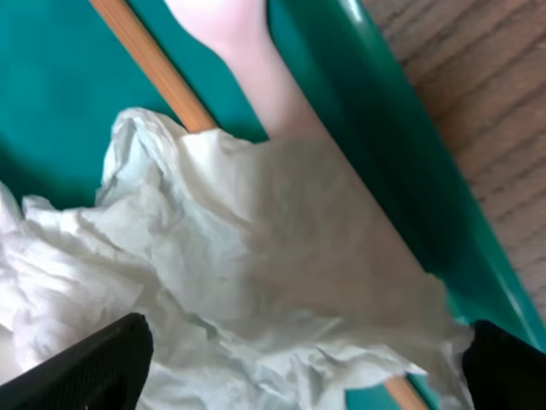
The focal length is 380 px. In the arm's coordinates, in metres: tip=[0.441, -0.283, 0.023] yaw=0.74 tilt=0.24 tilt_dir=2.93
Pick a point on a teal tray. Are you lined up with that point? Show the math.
Teal tray: pixel (38, 76)
Going straight down, the gripper lands at: (308, 323)
Offset right in the image: about -0.081 m
Offset up in the image: about 0.061 m
Image right, in the arm's axes = (cos(yaw), sin(yaw)) = (cos(0.74), sin(0.74)) = (0.738, 0.674)
Image up, in the arm's axes = (-sin(yaw), cos(yaw)) = (-0.674, 0.738)
Move = offset right * image right + offset up * image up = -0.081 * (0.738, 0.674) + 0.061 * (-0.674, 0.738) = (-0.101, -0.010) m
Goal = tip + move = (0.441, -0.283) + (-0.101, -0.010) = (0.340, -0.293) m
Length of the move = sqrt((-0.101)^2 + (-0.010)^2) = 0.101 m
Lined up (within 0.02 m)? 0.101 >= 0.02, so no
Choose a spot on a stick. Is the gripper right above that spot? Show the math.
Stick: pixel (141, 55)
Going straight down, the gripper lands at: (308, 323)
Offset right in the image: about -0.046 m
Offset up in the image: about 0.067 m
Image right, in the arm's axes = (cos(yaw), sin(yaw)) = (cos(0.74), sin(0.74)) = (0.738, 0.674)
Image up, in the arm's axes = (-sin(yaw), cos(yaw)) = (-0.674, 0.738)
Move = offset right * image right + offset up * image up = -0.046 * (0.738, 0.674) + 0.067 * (-0.674, 0.738) = (-0.079, 0.018) m
Goal = tip + move = (0.441, -0.283) + (-0.079, 0.018) = (0.362, -0.265) m
Length of the move = sqrt((-0.079)^2 + 0.018^2) = 0.081 m
Lined up (within 0.02 m)? 0.081 >= 0.02, so no
